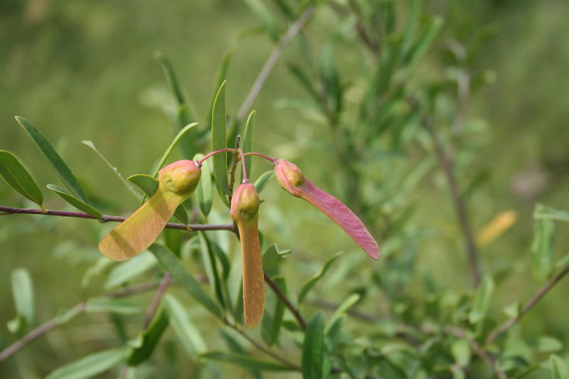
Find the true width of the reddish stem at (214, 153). About 0.1 centimeters across.
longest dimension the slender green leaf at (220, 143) Around 3.8 centimeters long.
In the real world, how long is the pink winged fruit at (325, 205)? close to 4.2 centimeters
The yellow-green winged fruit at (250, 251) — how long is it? 4.1 centimeters, roughly.
